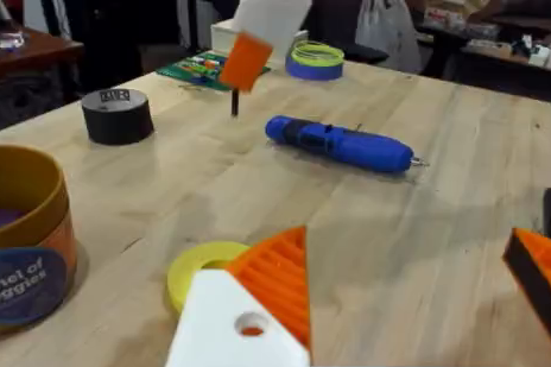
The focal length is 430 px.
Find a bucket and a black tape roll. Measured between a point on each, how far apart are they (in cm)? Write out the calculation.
Bucket: pixel (1, 254), depth ≈ 28.1 cm
Black tape roll: pixel (115, 114), depth ≈ 56.0 cm
Gap across the image ≈ 16.5 cm
Depth gap = 56.0 − 28.1 = 27.9 cm
Straight-line distance = √(gap across the image² + depth gap²) = √(16.5² + 27.9²) = 32.4 cm
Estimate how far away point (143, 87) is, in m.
0.757
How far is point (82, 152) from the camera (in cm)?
55.6
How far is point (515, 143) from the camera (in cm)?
69.0
